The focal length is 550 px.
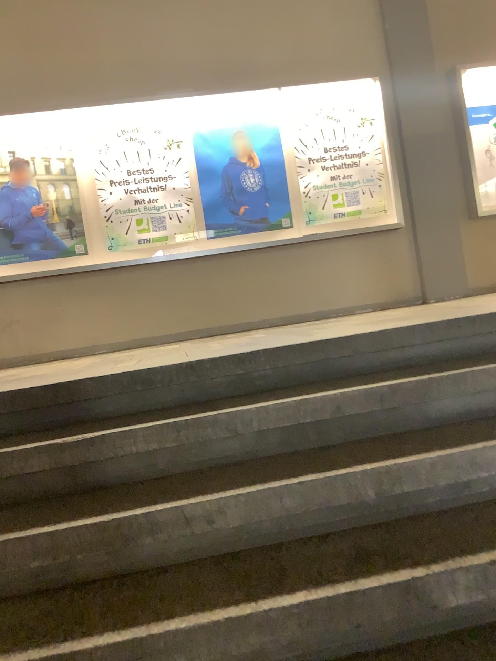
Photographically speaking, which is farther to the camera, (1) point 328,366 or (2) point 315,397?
(1) point 328,366

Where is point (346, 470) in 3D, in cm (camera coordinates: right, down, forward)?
(27, 40, 148)

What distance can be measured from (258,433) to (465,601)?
74cm

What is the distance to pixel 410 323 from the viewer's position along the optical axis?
2.18 m

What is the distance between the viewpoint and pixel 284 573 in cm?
128

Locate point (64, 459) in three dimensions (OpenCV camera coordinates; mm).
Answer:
(-558, 417, 1679)

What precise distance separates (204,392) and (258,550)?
0.71 metres

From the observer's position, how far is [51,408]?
6.36 ft

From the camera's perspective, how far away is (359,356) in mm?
2098

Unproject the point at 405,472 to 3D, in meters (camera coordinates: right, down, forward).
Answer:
(0.44, 0.41, 1.51)

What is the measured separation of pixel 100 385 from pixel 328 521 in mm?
952

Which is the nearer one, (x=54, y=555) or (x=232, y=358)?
(x=54, y=555)

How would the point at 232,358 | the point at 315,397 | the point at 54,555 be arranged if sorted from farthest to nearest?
1. the point at 232,358
2. the point at 315,397
3. the point at 54,555

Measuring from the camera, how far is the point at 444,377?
186 centimetres

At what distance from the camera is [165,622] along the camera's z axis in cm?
115

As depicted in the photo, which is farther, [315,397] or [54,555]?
[315,397]

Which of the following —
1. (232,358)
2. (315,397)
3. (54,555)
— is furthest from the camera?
(232,358)

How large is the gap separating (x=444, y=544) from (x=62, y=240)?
175 inches

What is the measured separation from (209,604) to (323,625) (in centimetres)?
25

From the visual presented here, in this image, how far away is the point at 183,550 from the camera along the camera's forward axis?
4.75 ft

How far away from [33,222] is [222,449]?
388 centimetres

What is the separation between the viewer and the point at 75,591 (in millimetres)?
1347

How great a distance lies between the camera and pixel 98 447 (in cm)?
169
